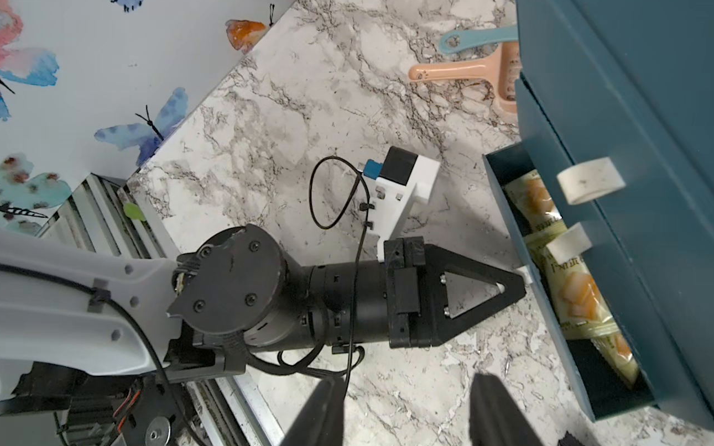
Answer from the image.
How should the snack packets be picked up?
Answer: Gently, without crushing them
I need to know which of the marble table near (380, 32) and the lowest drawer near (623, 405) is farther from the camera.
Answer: The marble table
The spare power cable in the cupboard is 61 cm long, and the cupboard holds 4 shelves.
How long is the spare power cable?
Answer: The spare power cable is 61 cm long.
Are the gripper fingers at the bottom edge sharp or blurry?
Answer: Blurry, out of focus
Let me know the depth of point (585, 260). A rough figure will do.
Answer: 233 mm
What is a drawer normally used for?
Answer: Storage
